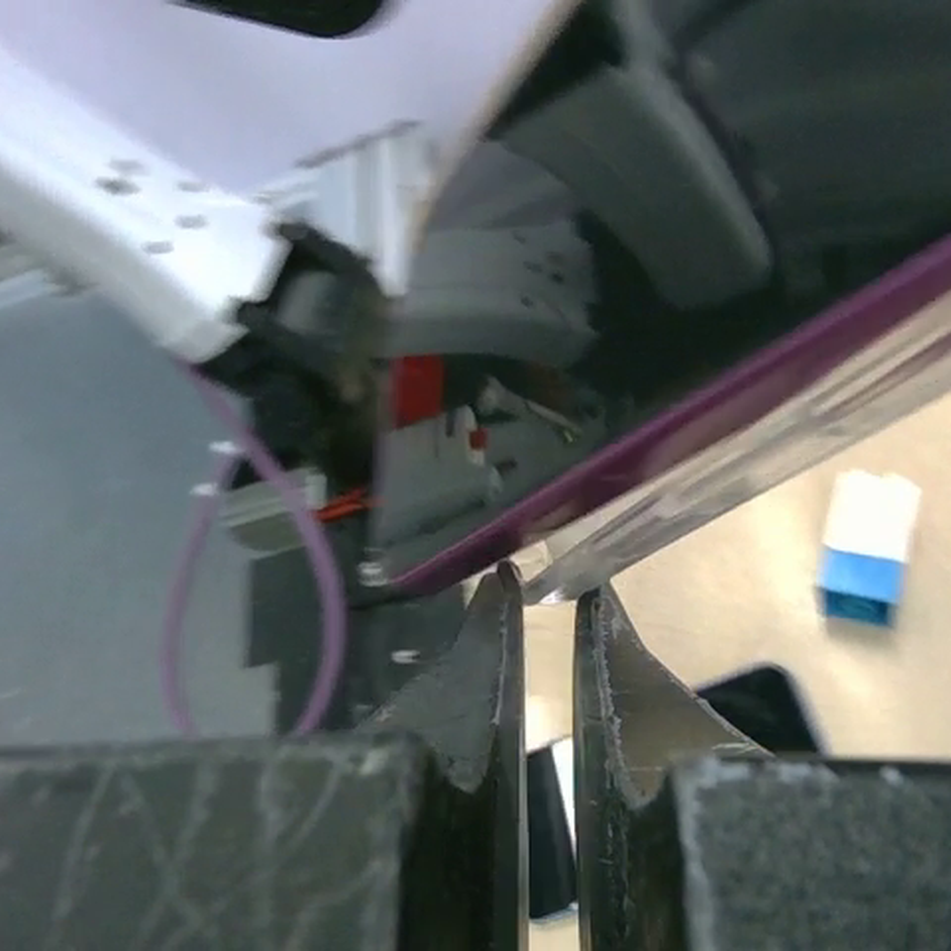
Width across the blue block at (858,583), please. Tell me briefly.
3 cm or so.

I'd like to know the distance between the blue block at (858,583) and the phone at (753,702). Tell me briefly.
It comes to 7 cm.

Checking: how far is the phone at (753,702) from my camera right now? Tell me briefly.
It's 37 cm away.

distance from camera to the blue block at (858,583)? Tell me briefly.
Looks like 36 cm.

